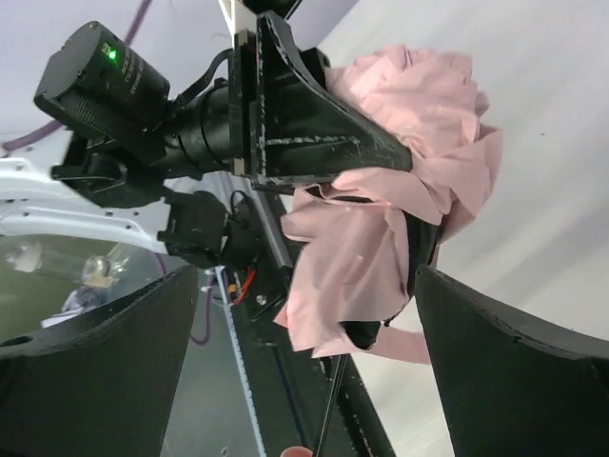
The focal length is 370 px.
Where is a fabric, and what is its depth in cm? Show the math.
Position in the image: (422, 95)
Opposite edges: (343, 352), (433, 51)
Size in pixels = √((433 - 343)² + (352 - 51)²) = 314 px
Physical size ≈ 17.3 cm
Distance = focal length · physical size / size in pixels = 370 · 17.3 / 314 = 20.4 cm
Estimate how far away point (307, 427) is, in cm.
42.0
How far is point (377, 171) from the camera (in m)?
0.197
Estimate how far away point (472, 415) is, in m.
0.097
